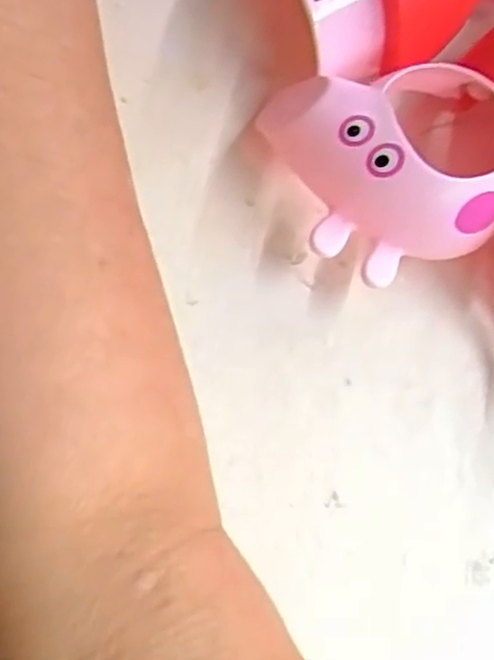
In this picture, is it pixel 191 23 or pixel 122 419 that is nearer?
pixel 122 419

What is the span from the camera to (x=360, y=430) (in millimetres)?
168

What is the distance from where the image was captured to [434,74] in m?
0.173

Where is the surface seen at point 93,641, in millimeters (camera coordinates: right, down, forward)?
(-19, 39, 88)

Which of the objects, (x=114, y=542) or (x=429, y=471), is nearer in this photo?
(x=114, y=542)

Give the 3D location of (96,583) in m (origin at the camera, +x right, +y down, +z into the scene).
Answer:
(-0.019, 0.033, 0.090)

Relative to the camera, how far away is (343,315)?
0.568 feet

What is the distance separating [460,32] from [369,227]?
6.4 cm

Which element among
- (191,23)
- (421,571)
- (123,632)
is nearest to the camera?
(123,632)

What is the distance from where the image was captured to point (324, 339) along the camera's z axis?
0.171 m

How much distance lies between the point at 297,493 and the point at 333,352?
3.4 cm

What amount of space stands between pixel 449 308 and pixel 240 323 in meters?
0.053

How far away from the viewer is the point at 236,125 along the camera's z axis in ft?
0.599

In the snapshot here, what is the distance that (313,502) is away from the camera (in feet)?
0.532

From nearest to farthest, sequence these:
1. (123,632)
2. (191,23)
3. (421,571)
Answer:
(123,632), (421,571), (191,23)

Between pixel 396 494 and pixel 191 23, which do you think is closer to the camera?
pixel 396 494

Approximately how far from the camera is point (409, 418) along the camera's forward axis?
6.70 inches

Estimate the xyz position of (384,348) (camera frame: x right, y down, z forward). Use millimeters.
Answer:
(33, 5, 174)

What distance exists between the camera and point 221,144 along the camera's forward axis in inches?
7.13

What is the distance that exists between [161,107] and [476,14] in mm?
86

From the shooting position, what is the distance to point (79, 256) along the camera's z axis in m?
0.107

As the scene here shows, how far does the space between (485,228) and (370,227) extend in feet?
0.083
